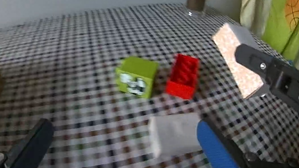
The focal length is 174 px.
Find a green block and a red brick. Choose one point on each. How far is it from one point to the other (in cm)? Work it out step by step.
Green block: at (136, 76), depth ≈ 18.4 cm
Red brick: at (182, 79), depth ≈ 20.0 cm
Offset across the image ≈ 5.6 cm
Depth offset = 20.0 − 18.4 = 1.6 cm
Total distance = √(offset across the image² + depth offset²) = √(5.6² + 1.6²) = 5.8 cm
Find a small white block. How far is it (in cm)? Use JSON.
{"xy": [172, 138], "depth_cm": 13.6}
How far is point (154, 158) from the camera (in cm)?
14.1
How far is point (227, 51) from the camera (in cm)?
15.2
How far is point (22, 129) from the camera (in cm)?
15.5
